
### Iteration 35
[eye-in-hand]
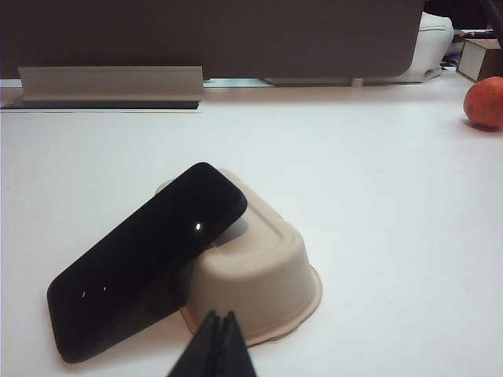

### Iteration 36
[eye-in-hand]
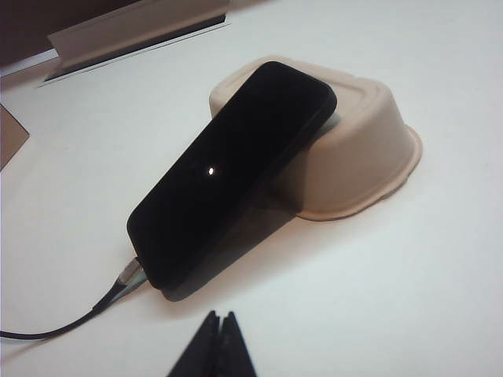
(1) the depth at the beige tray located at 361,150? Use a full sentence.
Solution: The z-distance from the camera to the beige tray located at 361,150 is 224 mm.
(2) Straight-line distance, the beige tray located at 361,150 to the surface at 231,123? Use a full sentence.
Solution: The Euclidean distance from the beige tray located at 361,150 to the surface at 231,123 measures 89 mm.
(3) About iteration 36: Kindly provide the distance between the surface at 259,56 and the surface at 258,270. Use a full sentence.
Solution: The actual distance between the surface at 259,56 and the surface at 258,270 is close to 322 mm.
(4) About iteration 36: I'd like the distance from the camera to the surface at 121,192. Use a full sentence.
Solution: The surface at 121,192 lies at roughly 340 mm from the camera.
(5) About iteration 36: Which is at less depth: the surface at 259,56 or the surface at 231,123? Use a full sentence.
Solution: Depth-wise, of the surface at 259,56 and the surface at 231,123, the nearer is the surface at 231,123.
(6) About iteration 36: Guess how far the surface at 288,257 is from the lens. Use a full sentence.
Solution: The image puts the surface at 288,257 at a depth of 228 mm.
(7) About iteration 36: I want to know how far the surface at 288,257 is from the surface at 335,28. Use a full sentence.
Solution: The actual distance between the surface at 288,257 and the surface at 335,28 is close to 339 mm.
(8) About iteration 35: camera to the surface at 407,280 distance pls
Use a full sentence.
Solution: The image puts the surface at 407,280 at a depth of 301 mm.
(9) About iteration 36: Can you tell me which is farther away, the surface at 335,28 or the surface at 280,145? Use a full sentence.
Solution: Comparing how far the surface at 335,28 and the surface at 280,145 are from the camera, the farther is the surface at 335,28.
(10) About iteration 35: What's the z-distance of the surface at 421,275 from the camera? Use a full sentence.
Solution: The camera's distance to the surface at 421,275 comes out to 306 mm.
